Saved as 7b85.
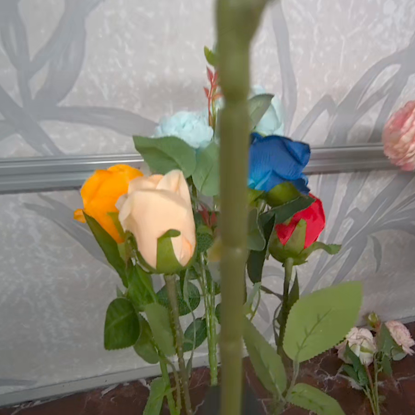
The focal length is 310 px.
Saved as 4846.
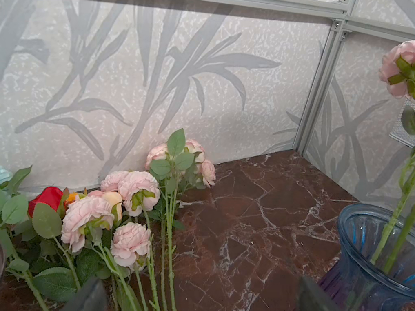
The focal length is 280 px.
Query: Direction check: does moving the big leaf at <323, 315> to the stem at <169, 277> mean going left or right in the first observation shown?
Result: left
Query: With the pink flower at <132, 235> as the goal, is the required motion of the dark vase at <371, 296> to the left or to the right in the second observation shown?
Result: left
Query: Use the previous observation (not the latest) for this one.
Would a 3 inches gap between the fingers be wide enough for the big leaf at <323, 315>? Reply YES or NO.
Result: YES
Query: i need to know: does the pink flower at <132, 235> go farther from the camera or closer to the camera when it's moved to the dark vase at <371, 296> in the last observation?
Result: closer
